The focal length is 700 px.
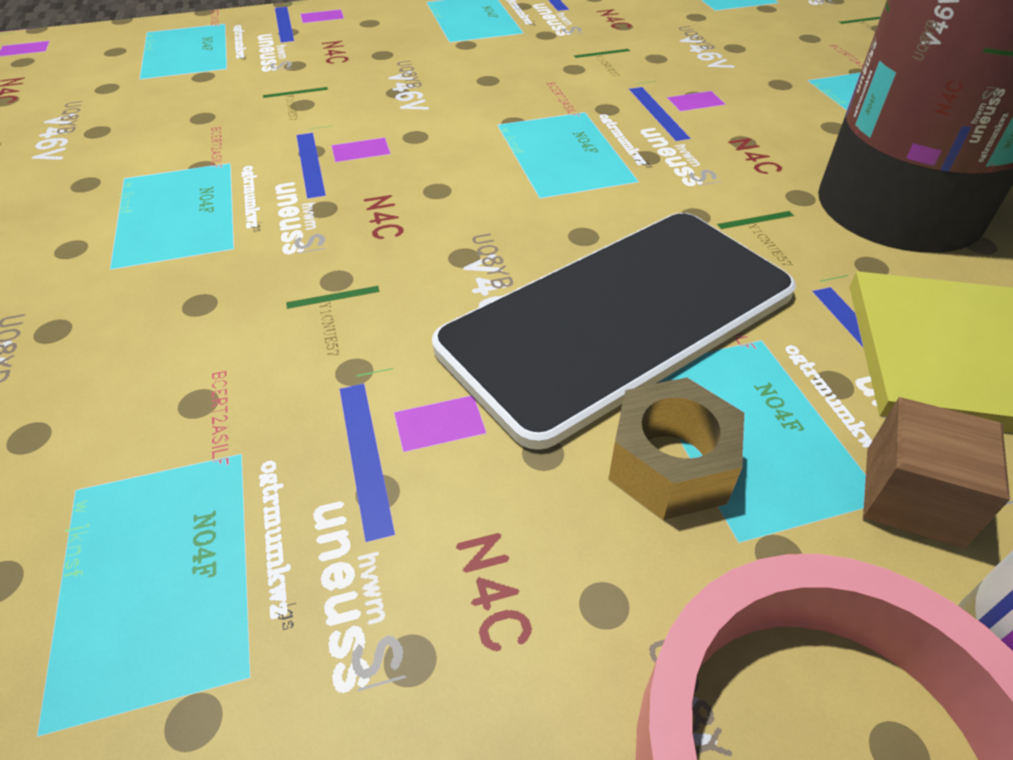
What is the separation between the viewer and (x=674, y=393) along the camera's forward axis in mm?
231

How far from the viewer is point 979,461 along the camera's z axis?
0.201 m

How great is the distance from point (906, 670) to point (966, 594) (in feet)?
0.112

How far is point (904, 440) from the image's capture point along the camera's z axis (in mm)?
206

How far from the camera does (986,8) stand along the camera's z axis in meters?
0.247

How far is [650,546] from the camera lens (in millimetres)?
216

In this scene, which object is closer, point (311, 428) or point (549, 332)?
point (311, 428)

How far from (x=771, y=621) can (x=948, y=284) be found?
0.177 meters

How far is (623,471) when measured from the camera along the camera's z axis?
0.733ft

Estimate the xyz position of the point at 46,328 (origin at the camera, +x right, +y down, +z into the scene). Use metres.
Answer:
(-0.186, -0.021, 0.285)

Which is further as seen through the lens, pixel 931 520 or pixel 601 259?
pixel 601 259

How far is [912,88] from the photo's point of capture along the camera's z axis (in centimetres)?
27.7

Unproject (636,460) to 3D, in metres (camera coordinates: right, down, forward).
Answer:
(0.040, 0.025, 0.215)

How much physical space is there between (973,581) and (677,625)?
101 mm

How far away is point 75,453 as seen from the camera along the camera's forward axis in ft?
0.792

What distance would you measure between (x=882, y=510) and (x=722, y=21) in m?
0.412

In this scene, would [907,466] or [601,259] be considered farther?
[601,259]

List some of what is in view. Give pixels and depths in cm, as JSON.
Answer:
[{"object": "nut", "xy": [687, 423], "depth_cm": 23.7}, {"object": "cube", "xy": [936, 472], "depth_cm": 19.9}]
